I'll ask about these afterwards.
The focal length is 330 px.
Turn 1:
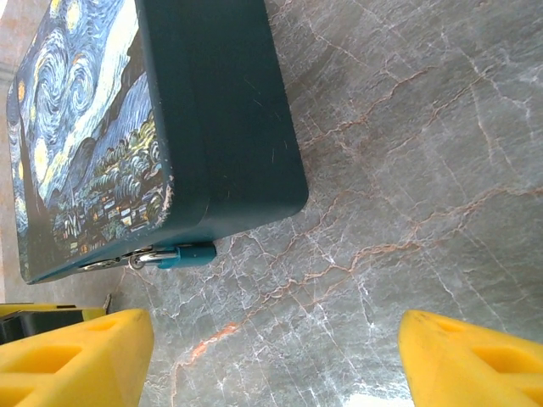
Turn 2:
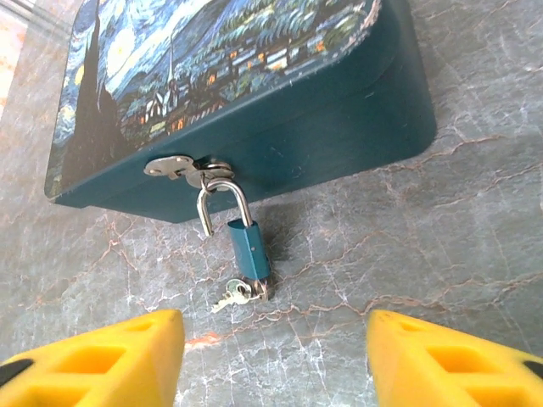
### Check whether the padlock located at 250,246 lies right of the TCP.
No

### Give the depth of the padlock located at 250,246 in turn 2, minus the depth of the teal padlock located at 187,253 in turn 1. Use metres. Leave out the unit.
-0.037

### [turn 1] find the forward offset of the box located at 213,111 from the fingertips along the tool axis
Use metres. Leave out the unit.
0.051

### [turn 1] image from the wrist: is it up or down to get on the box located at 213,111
up

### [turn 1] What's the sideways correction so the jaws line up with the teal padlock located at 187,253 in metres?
0.048 left

